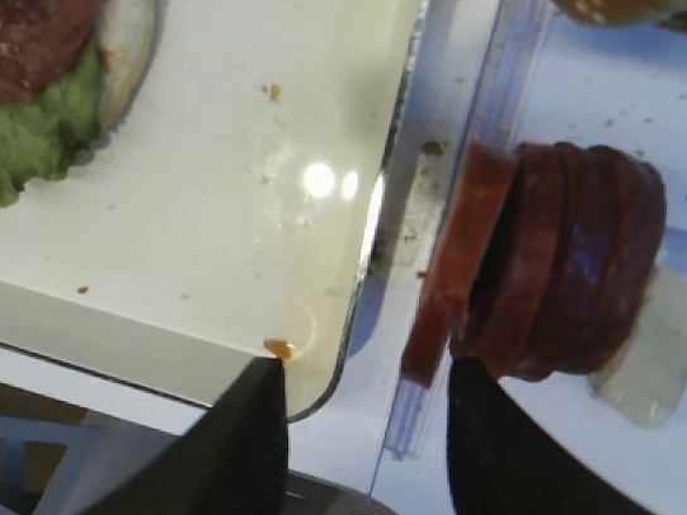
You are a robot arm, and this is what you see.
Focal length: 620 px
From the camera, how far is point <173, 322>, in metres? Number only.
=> 0.237
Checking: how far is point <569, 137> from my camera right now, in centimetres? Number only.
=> 18.5
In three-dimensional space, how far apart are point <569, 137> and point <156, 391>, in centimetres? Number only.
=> 16.0
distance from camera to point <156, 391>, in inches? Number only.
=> 8.6
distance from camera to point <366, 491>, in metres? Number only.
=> 0.248
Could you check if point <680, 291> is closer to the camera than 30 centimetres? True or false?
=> True.
